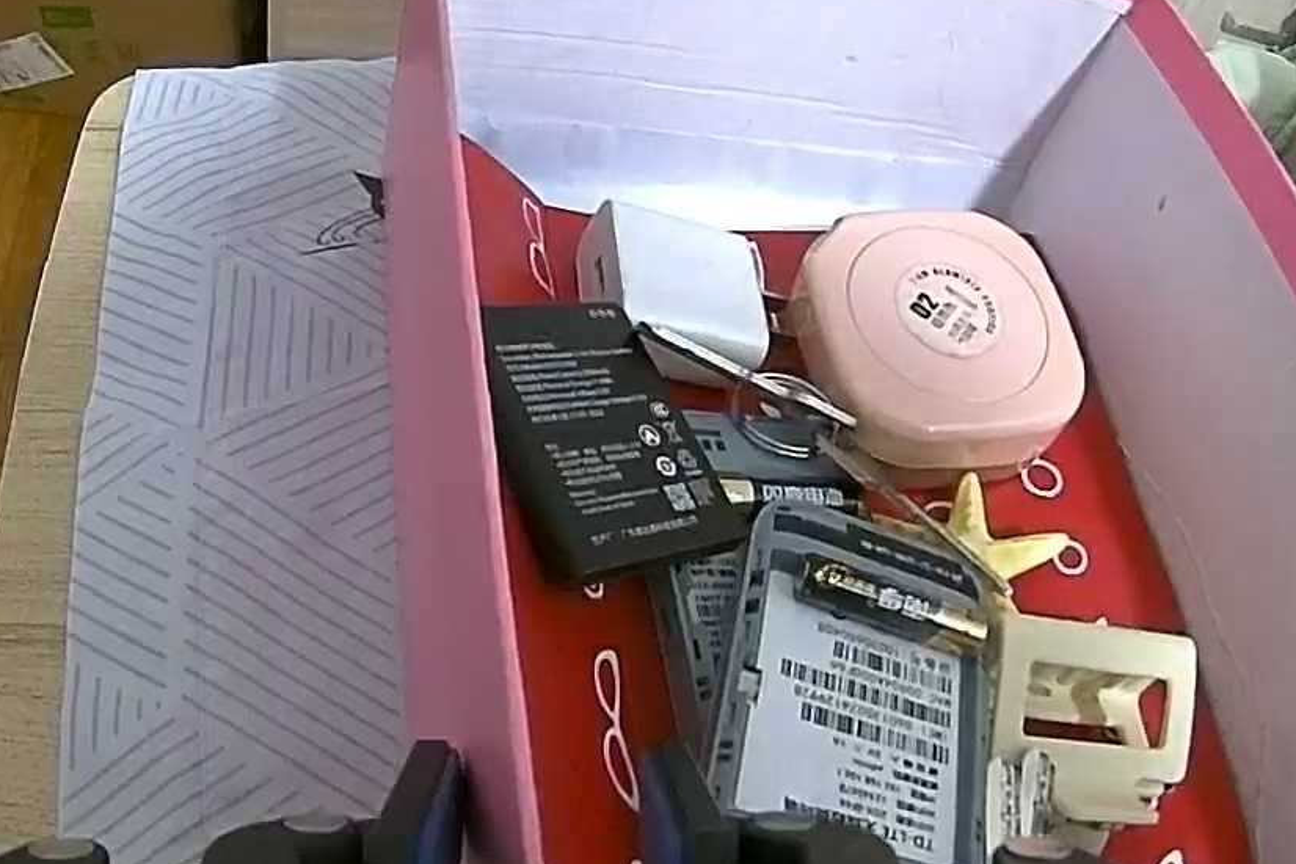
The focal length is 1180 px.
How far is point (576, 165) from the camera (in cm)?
32.0
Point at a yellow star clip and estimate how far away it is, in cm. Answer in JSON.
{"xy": [990, 541], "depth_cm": 27.7}
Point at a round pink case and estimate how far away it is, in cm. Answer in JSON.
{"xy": [943, 337], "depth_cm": 28.6}
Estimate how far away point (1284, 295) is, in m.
0.245
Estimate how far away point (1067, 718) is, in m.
0.243
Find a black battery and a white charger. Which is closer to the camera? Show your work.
Black battery: at (600, 457), depth ≈ 24.4 cm
White charger: at (677, 292), depth ≈ 28.2 cm
Compare the depths: 24.4 < 28.2
Closer to the camera: black battery
